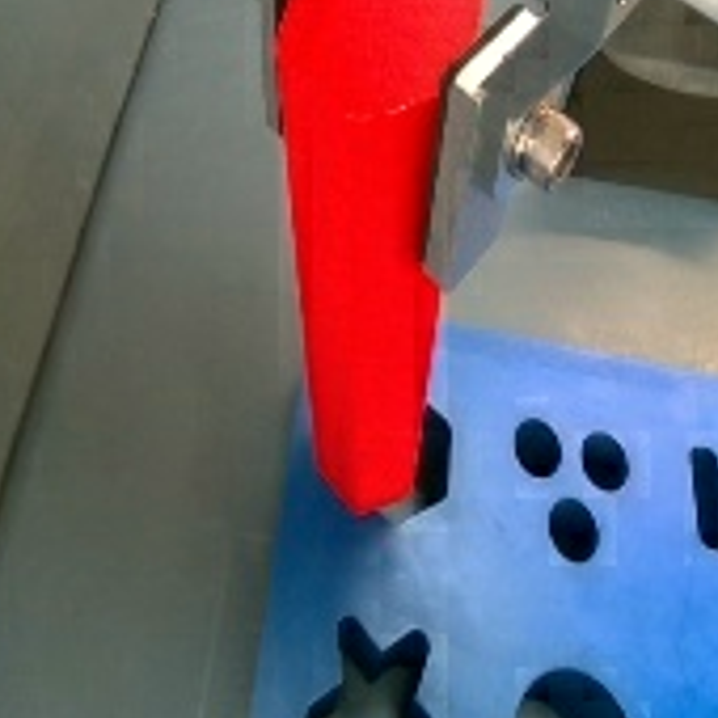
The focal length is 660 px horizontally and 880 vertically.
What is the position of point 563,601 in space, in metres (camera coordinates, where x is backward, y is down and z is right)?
(-0.242, 0.064, 0.073)

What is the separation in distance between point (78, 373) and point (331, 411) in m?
0.18

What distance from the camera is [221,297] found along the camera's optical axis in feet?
1.09

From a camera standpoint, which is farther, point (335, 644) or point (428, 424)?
point (428, 424)

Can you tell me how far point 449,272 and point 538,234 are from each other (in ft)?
0.81

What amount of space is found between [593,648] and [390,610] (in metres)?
0.07

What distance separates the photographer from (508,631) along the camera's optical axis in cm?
23.7

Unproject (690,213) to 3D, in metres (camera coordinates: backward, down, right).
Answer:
(-0.378, -0.062, 0.188)

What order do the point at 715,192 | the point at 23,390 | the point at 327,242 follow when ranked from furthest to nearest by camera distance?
1. the point at 715,192
2. the point at 23,390
3. the point at 327,242

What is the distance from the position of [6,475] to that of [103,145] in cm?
14.3

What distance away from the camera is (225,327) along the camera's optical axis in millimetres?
327

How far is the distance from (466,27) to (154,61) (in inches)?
12.53

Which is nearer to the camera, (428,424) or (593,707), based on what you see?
(593,707)

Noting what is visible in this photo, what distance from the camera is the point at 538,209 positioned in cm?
37.0

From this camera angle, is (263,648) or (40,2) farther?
(40,2)

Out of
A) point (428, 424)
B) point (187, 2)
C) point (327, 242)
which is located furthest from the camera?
point (187, 2)

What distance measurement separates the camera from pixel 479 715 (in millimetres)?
226

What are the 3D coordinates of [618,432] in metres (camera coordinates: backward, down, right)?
(-0.268, 0.022, 0.103)

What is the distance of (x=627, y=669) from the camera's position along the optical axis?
23.6 cm

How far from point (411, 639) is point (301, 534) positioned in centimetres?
4.8

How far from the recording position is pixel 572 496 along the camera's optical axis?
0.26 metres

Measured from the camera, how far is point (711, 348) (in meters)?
0.34

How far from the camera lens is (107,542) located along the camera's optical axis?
0.934 feet
